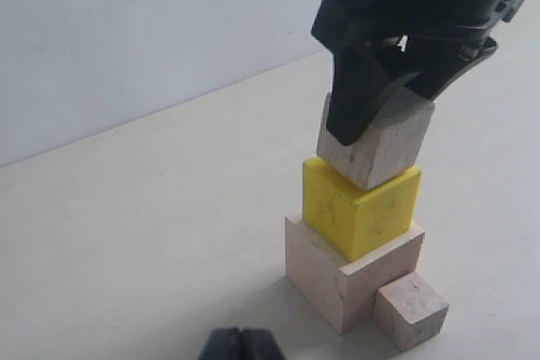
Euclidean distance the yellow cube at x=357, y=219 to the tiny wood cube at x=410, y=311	0.10 metres
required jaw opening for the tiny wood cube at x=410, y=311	0.06 metres
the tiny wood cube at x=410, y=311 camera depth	0.41 metres
